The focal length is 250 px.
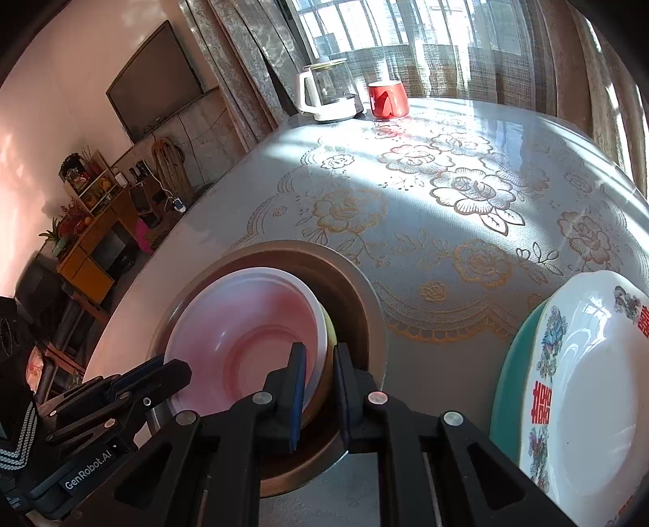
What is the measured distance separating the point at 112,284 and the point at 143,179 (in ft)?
3.900

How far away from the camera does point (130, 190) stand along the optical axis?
177.3 centimetres

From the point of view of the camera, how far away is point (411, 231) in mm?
230

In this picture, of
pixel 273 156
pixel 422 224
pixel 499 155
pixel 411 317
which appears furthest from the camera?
pixel 273 156

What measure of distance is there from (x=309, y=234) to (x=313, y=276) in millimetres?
111

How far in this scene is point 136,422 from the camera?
0.085 meters

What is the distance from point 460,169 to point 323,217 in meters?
0.204

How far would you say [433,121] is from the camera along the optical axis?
0.408 meters

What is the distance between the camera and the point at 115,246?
7.153 ft

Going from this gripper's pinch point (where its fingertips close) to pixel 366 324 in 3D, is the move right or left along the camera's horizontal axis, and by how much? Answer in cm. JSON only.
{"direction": "right", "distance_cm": 2.3}

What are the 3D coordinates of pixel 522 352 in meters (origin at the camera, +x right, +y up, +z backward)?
(0.131, -0.045, -0.117)

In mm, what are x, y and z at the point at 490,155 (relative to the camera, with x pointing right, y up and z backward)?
(266, 199, -283)

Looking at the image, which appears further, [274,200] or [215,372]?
[274,200]

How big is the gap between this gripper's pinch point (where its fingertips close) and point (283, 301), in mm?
47

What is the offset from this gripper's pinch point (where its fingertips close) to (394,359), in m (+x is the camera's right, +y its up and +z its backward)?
(0.050, -0.016, -0.030)

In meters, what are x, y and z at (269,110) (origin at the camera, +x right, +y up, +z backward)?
(-0.220, 0.756, -0.890)

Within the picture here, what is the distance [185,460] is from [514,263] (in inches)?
9.93

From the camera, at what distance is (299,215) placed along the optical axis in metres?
0.300

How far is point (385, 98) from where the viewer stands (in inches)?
16.31

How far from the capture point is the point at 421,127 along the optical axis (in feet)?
1.298

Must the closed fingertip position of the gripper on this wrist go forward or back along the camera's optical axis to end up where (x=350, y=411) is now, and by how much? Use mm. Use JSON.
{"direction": "back", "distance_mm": 55}

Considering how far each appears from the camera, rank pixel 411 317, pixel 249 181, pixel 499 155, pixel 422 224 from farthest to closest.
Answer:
1. pixel 249 181
2. pixel 499 155
3. pixel 422 224
4. pixel 411 317

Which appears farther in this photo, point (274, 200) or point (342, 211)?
point (274, 200)

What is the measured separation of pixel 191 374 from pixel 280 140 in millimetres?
584

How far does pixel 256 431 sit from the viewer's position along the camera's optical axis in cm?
6.4

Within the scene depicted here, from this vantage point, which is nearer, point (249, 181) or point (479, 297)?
point (479, 297)

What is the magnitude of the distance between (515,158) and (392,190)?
23.6 cm
